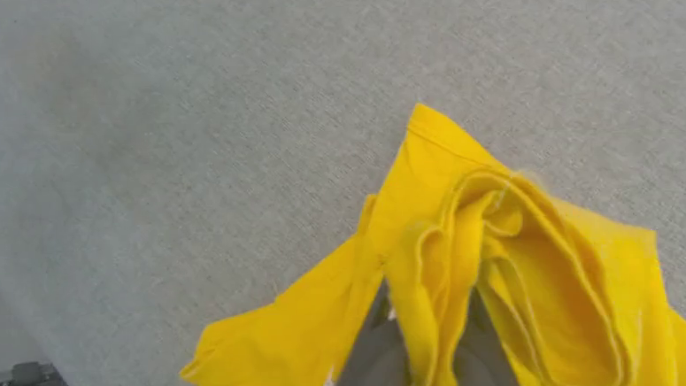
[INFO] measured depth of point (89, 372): 212 millimetres
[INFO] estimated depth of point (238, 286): 208 millimetres
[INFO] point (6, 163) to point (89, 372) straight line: 136 millimetres
